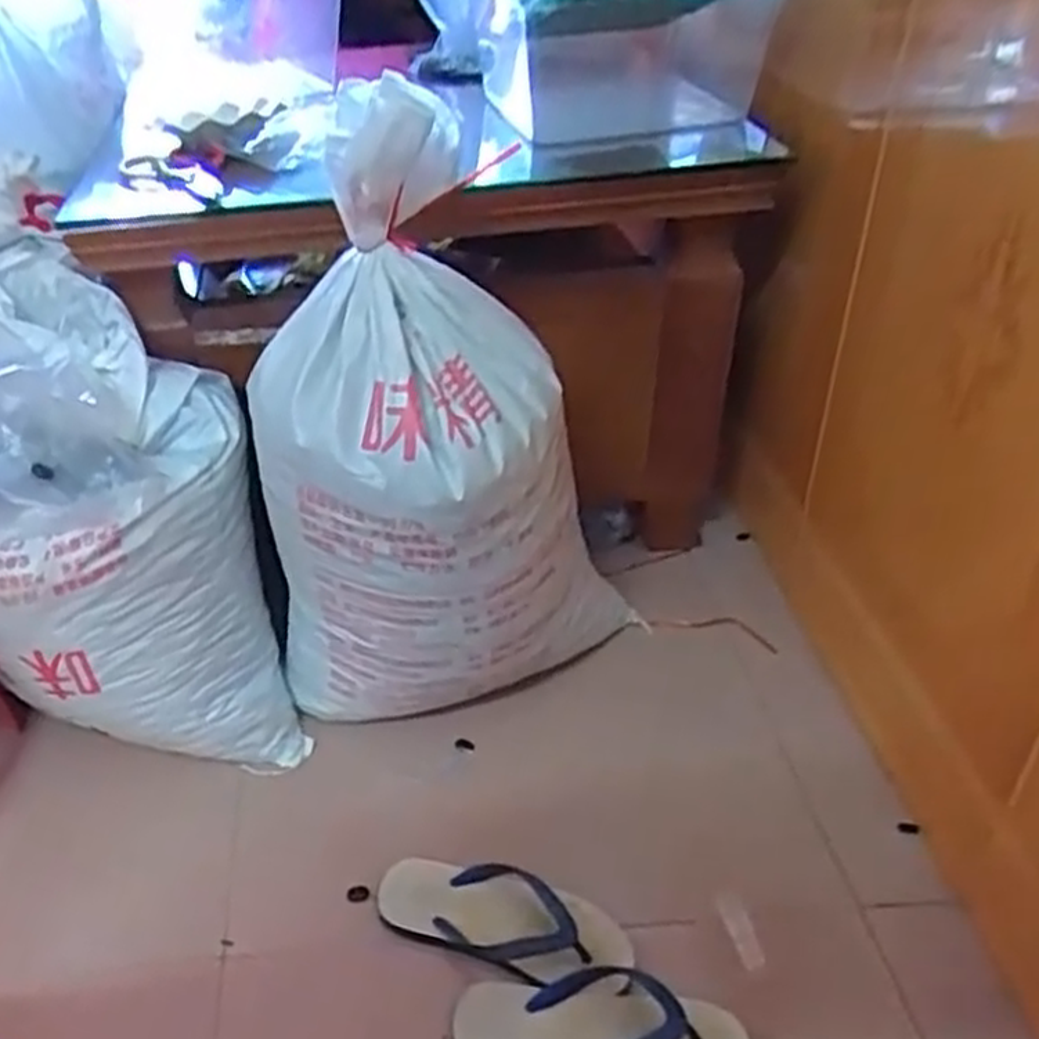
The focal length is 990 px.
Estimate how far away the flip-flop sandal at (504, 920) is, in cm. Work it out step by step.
Edges: (386, 870), (631, 966)
Actual span: about 24.7 cm
Span in the image = sqrt((631 - 386)^2 + (966 - 870)^2) = 263 px
Distance from the camera = focal length * actual span / span in the image = 990 * 24.7 / 263 = 93.0 cm
